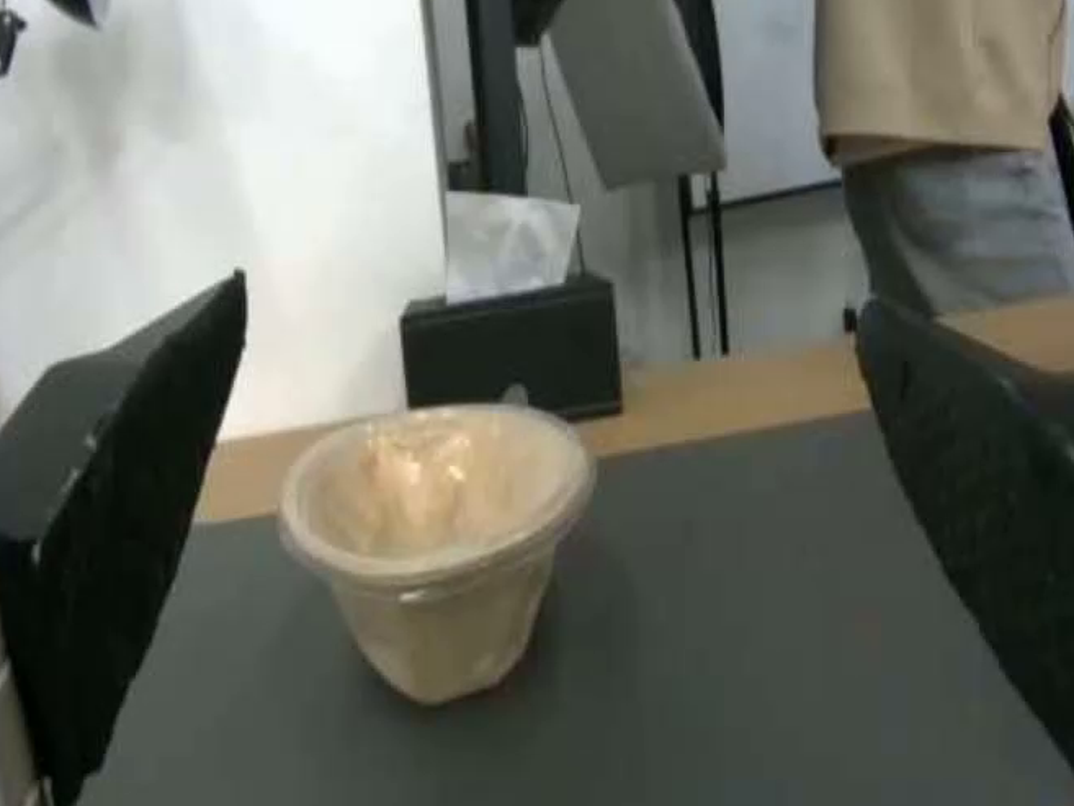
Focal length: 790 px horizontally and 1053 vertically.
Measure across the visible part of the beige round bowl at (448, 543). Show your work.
Physical span ≈ 14.2 cm
Edge pixels: (288, 475), (547, 585)
Span in the image = √((547 - 288)² + (585 - 475)²) = 281 px
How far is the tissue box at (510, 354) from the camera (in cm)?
72.7
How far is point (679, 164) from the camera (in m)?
2.033
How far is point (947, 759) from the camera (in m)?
0.284
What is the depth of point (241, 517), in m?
0.633
